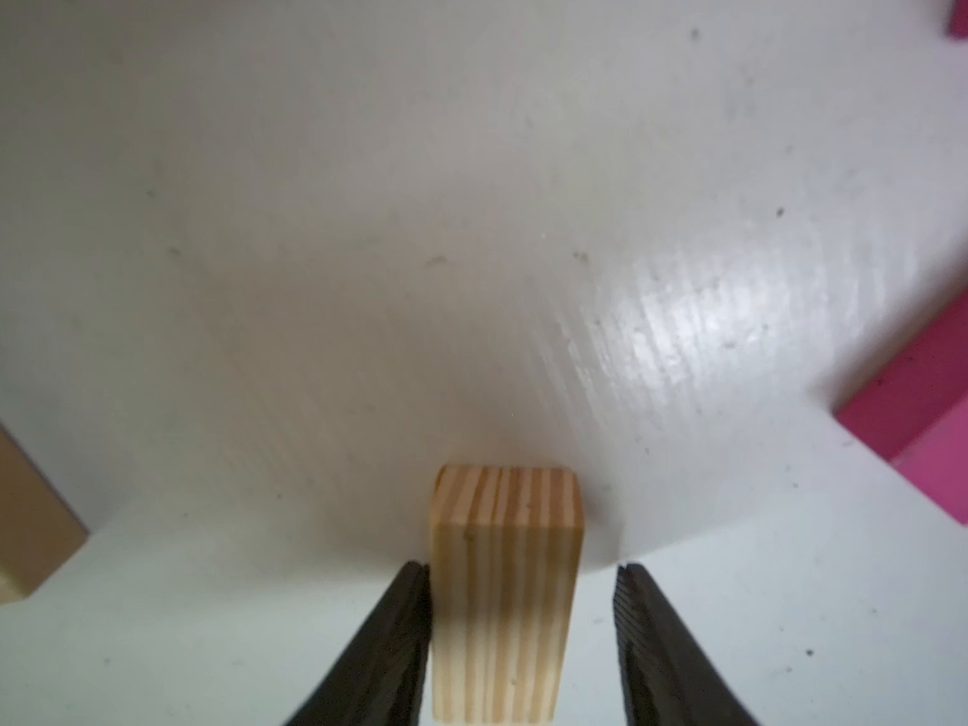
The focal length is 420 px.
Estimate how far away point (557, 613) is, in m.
0.085
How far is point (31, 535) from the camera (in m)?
0.081
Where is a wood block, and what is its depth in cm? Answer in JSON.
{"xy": [504, 513], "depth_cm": 7.9}
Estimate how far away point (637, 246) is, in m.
0.072
